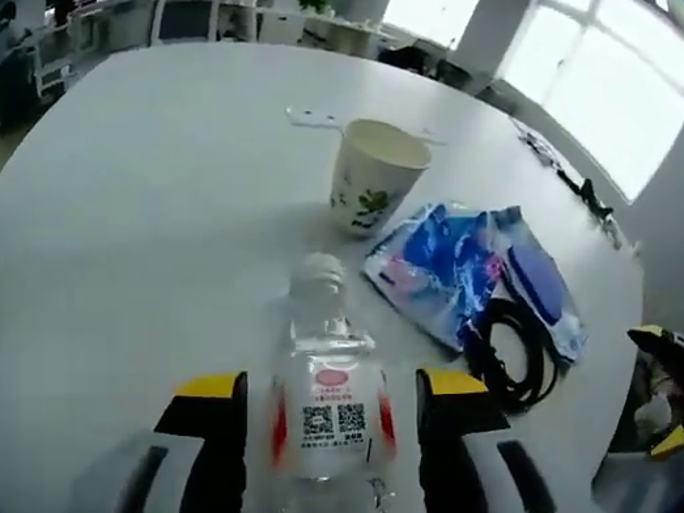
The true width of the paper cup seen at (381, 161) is 56 millimeters.
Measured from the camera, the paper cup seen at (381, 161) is 168 millimeters away.
